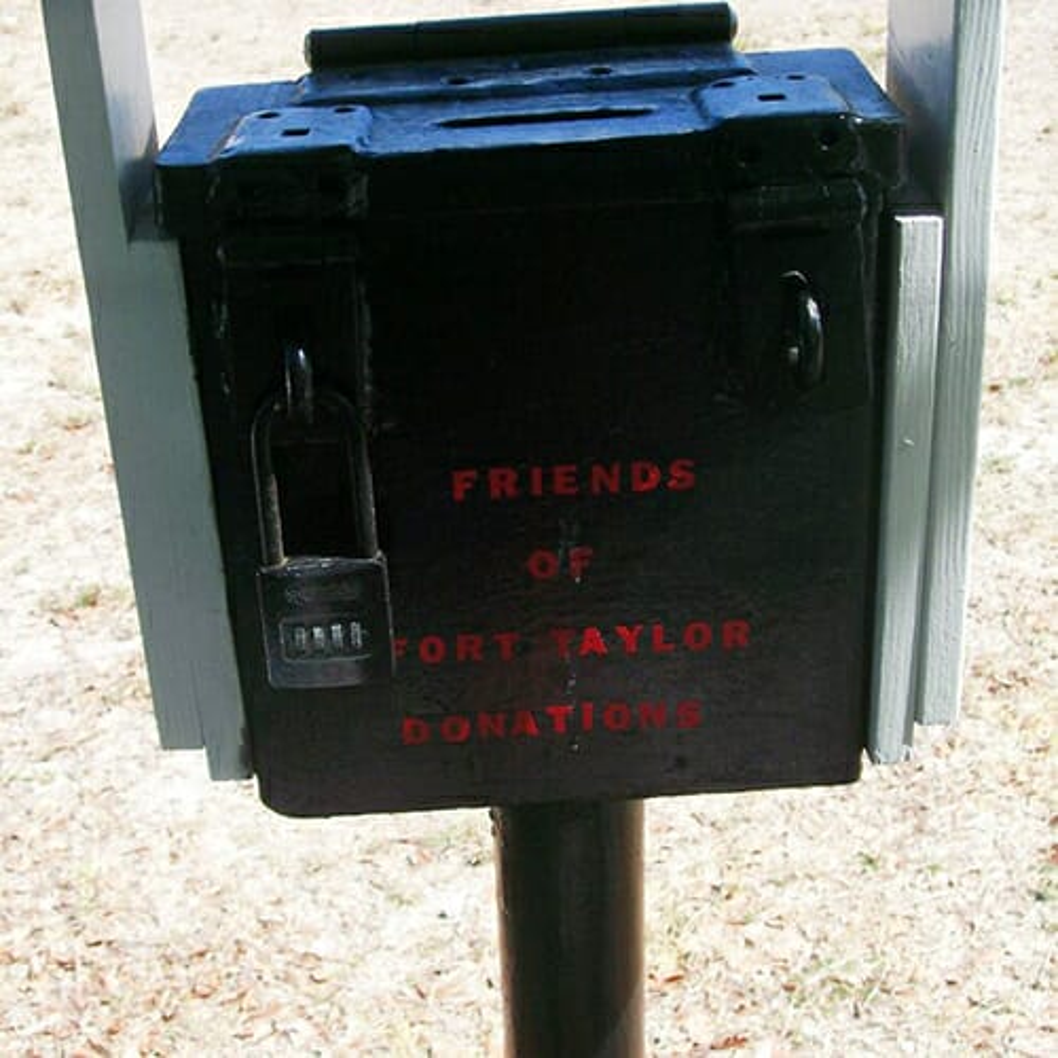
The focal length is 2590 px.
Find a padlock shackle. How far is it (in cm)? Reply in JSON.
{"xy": [350, 453], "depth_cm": 84.7}
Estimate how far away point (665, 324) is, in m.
0.849
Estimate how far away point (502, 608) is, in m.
0.893
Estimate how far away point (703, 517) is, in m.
0.880
